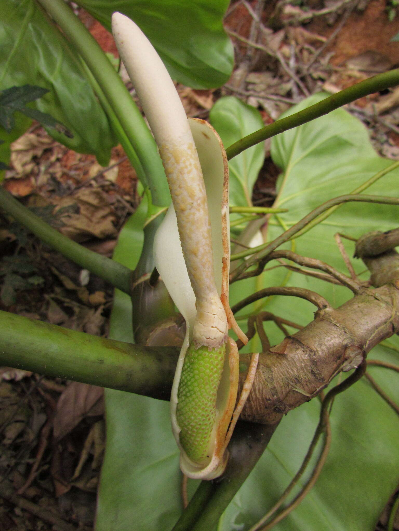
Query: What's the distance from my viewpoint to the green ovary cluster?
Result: Depth: 14.8 cm.
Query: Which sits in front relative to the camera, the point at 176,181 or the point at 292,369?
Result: The point at 176,181, by the look of it.
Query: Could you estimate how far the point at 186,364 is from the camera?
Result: Approximately 15.1 cm.
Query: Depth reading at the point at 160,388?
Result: Looks like 16.8 cm.
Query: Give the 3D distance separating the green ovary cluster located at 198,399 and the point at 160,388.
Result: About 2.5 cm.
